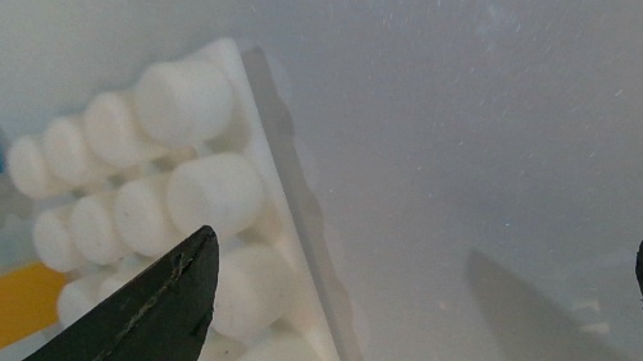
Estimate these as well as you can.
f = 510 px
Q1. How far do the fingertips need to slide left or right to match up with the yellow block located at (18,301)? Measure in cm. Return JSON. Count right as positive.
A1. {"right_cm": -17.2}

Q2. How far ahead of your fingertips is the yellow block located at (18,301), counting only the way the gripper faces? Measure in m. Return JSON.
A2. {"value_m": 0.080}

